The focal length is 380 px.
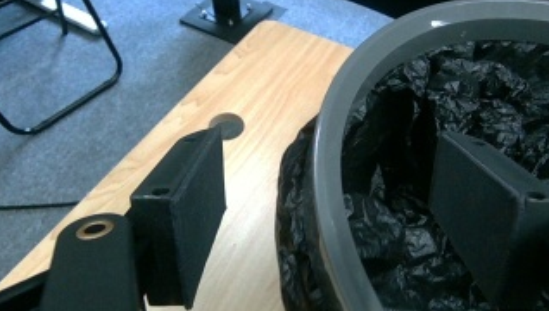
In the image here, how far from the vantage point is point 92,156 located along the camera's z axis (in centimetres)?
124.5

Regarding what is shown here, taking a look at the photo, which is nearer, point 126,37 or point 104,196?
point 104,196

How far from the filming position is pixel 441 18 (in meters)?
0.207

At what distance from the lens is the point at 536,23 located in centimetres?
21.2

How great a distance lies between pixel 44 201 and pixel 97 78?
1.706 ft

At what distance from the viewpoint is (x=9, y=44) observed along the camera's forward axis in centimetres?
156.8

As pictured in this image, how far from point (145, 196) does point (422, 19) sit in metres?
0.188

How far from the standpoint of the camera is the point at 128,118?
1.339 m

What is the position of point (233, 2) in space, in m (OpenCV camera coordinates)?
(-0.173, -0.655, 1.599)

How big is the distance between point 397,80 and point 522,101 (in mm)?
90

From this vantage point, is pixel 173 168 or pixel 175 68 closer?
pixel 173 168

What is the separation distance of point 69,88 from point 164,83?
342 mm

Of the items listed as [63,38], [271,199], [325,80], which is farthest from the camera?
[63,38]

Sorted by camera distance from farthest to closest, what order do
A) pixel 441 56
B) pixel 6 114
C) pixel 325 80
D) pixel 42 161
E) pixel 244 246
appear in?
1. pixel 6 114
2. pixel 42 161
3. pixel 325 80
4. pixel 244 246
5. pixel 441 56

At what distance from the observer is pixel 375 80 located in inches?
7.45

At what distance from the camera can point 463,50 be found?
21.4 cm

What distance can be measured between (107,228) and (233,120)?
472 millimetres

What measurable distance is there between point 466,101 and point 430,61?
3.4 centimetres

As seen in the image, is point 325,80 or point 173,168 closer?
point 173,168

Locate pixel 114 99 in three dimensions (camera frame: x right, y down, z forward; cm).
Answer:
(-58.1, -20.6, 139.4)

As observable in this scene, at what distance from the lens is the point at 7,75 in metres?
1.463

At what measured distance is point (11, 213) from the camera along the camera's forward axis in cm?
113.1

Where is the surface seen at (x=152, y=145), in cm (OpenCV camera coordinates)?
(-16.2, -1.3, 51.1)
